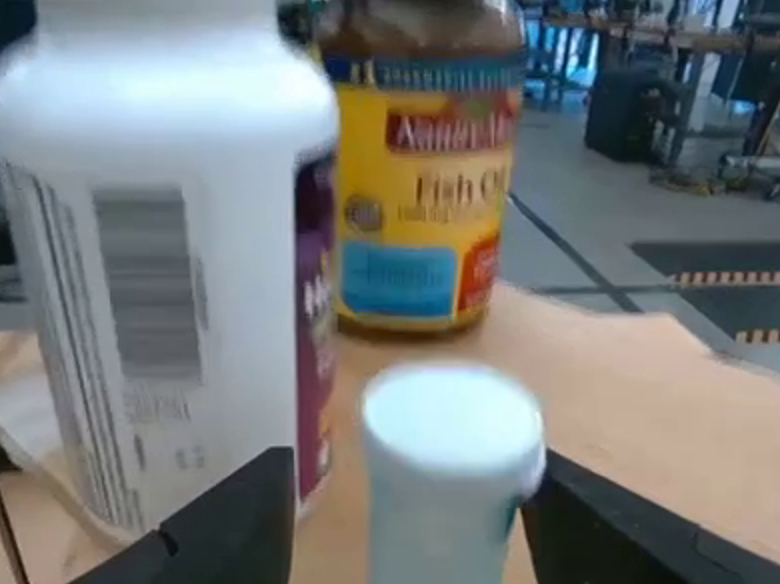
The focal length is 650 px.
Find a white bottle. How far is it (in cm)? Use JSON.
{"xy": [161, 113], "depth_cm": 9.9}
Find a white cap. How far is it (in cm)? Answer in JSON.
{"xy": [453, 425], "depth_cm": 9.6}
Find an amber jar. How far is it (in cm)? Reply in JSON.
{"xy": [423, 55], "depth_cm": 18.8}
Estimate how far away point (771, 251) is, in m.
3.062
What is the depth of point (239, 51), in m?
0.104
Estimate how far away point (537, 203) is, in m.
3.605
